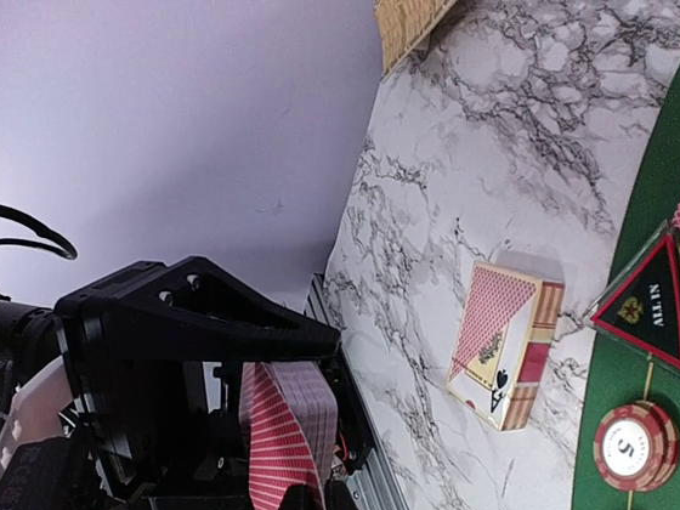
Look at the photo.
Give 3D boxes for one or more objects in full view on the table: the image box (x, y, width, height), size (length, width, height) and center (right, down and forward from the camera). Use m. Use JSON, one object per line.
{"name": "playing card box", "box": [447, 262, 118, 169], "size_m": [0.088, 0.060, 0.021], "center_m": [0.102, 0.052, 0.239]}

